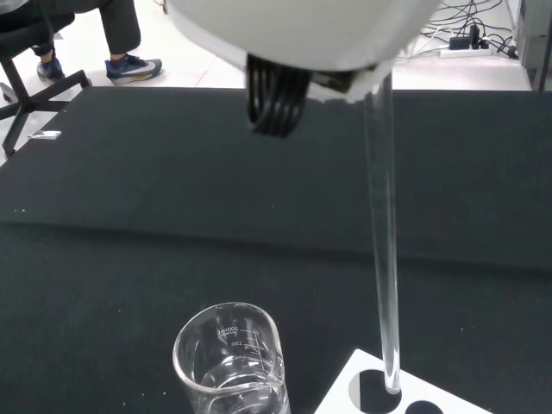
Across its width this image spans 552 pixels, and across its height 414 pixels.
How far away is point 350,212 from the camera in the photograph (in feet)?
1.853

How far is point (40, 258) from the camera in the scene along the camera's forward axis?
0.562 metres

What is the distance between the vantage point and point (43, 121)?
2301 mm

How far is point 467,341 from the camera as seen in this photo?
1.403 ft

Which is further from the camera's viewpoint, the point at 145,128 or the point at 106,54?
the point at 106,54

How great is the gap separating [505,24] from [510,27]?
4.3 centimetres

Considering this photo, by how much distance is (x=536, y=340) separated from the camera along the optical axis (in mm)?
422

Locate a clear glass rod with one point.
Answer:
(382,249)

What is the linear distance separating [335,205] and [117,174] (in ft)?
0.933

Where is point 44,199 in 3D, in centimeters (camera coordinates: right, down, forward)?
(-28.4, -1.0, 64.6)

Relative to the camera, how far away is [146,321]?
48.0 cm

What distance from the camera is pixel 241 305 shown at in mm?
358

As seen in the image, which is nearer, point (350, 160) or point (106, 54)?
point (350, 160)

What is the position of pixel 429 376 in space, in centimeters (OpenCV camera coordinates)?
(11.6, 13.0, 40.8)

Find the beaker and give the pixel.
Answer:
(231, 361)

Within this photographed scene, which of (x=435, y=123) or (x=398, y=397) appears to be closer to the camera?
(x=398, y=397)

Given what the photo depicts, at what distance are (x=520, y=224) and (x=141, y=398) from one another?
385mm

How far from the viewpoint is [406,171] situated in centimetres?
61.0

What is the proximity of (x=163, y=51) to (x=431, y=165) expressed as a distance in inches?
97.99
